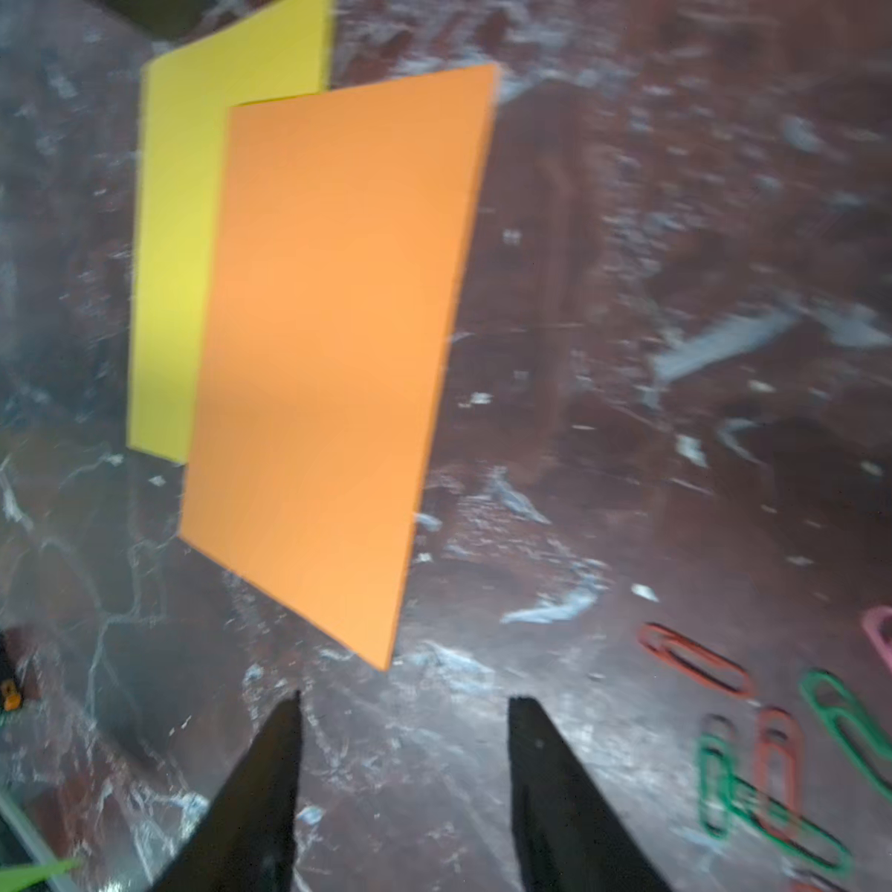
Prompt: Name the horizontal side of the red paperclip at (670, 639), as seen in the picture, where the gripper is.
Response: left

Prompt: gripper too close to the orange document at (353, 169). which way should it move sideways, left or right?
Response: right

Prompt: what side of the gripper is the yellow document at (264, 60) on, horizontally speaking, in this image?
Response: left

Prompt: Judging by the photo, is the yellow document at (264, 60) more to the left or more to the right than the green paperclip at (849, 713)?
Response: left

